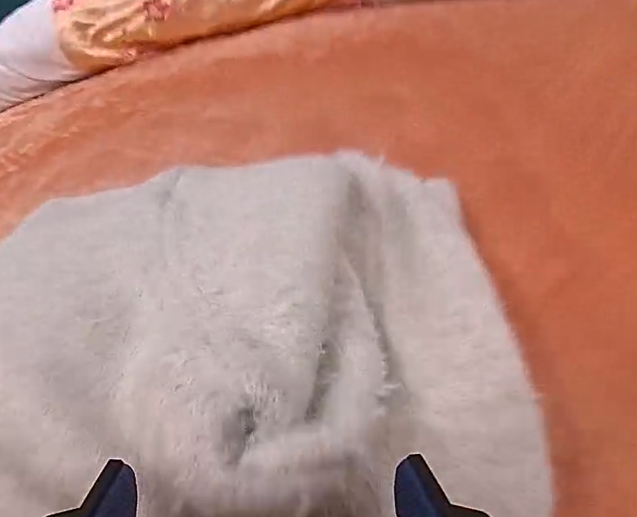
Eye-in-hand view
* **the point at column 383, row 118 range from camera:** 17 in
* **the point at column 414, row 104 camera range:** 18 in
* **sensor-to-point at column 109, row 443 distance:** 6 in
